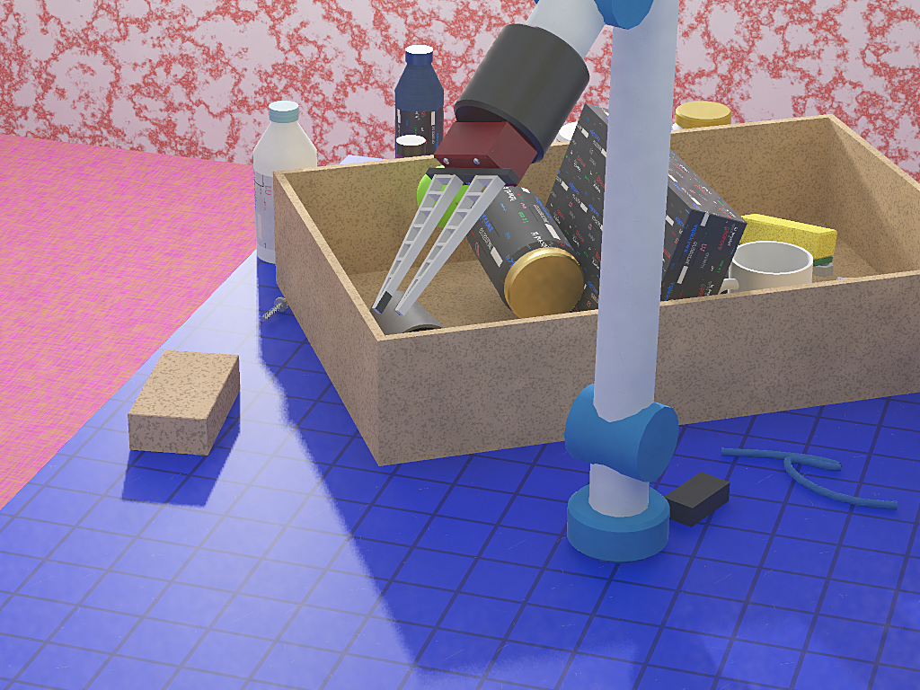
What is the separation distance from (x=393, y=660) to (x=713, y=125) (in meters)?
0.910

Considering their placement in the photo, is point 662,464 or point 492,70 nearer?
point 492,70

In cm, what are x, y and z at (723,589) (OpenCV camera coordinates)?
(20.8, 19.3, 190.0)

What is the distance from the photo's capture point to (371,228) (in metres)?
2.419

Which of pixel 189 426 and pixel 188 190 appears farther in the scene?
pixel 188 190

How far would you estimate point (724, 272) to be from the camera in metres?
2.135

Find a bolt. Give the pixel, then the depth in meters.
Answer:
(278, 306), 2.349 meters

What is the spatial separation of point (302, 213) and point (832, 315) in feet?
1.663

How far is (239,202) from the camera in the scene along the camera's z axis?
4.943 meters

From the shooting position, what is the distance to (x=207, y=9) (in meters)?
5.008

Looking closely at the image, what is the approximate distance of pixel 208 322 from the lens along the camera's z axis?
2.338 metres

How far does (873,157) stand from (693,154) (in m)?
0.187

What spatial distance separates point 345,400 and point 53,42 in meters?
3.152

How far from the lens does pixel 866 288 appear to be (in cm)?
214.7

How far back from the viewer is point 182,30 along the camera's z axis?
16.553 ft

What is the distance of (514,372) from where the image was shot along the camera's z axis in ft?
6.817

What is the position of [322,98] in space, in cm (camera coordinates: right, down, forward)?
(-28.5, -51.3, 501.3)

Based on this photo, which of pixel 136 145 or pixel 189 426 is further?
pixel 136 145
